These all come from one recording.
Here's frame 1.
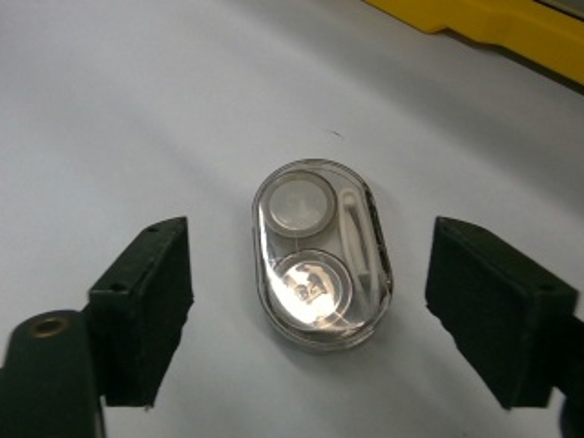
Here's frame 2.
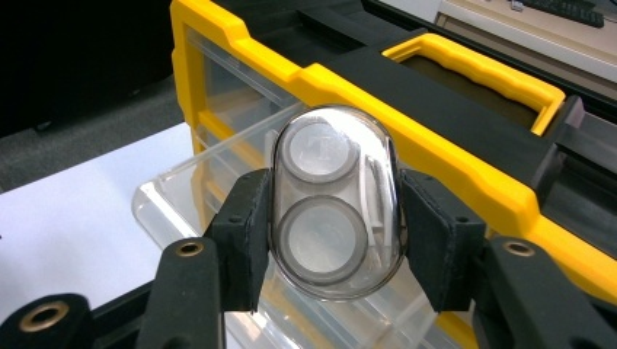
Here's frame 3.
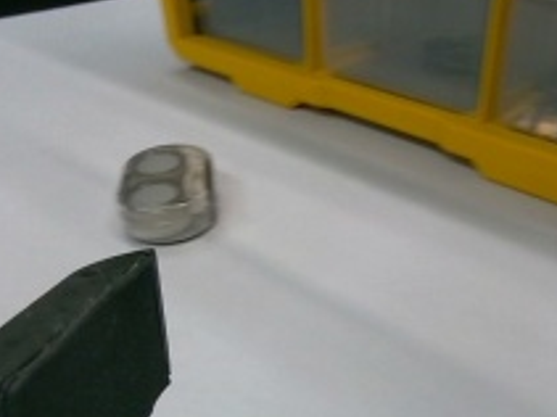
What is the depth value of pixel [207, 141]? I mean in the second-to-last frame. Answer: 31.3 centimeters
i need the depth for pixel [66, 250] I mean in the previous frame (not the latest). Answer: 39.8 centimeters
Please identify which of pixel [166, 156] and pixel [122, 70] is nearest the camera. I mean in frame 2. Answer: Pixel [166, 156]
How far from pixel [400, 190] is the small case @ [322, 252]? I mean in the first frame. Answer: 4.7 centimeters
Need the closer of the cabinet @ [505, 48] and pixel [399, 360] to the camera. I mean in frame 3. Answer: Pixel [399, 360]
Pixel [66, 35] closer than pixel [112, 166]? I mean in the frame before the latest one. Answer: Nope
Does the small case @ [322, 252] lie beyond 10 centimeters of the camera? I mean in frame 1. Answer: Yep
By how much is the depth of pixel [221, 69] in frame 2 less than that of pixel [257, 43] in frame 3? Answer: 15.2 centimeters
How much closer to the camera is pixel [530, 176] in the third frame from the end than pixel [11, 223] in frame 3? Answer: 12.8 centimeters
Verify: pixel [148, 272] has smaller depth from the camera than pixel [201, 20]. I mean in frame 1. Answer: Yep
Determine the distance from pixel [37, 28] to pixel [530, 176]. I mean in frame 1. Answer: 25.0 centimeters
